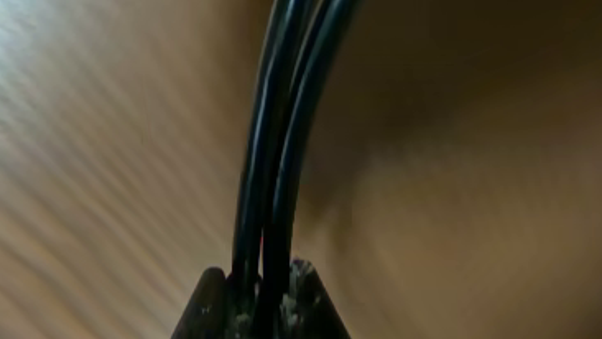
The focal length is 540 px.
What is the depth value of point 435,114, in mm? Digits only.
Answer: 117
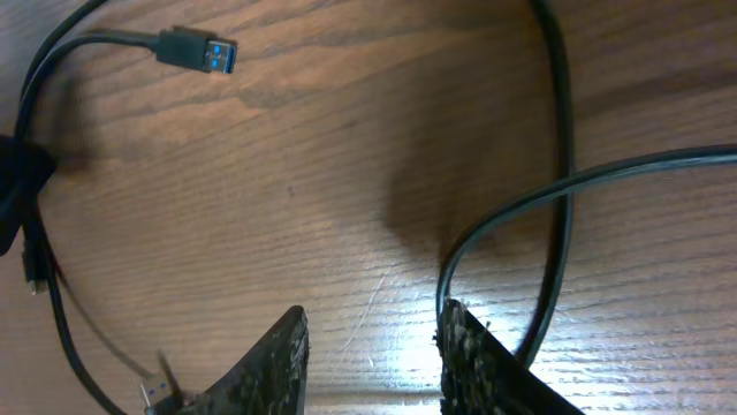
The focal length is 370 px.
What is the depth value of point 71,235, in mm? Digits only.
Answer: 209
